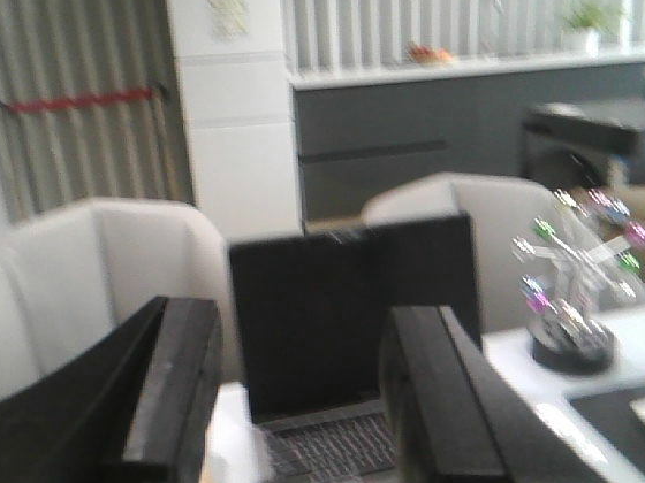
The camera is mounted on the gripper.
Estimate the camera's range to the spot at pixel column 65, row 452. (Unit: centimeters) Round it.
7 centimeters
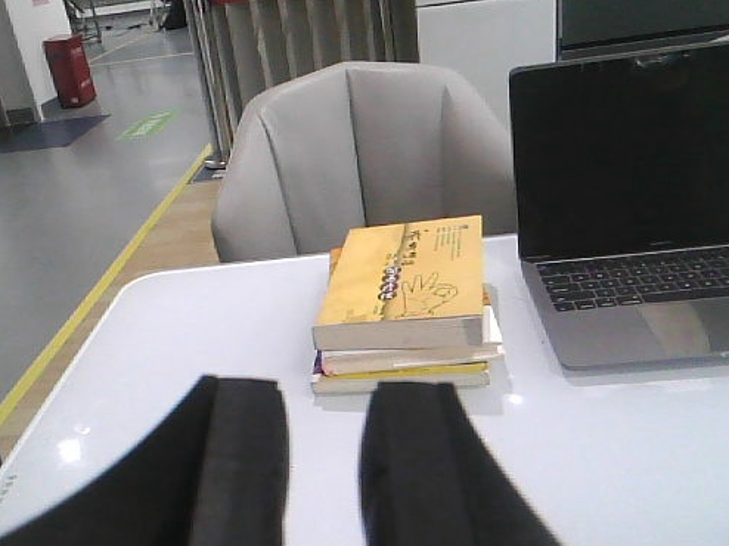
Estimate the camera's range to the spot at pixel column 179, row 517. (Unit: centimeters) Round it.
8 centimeters
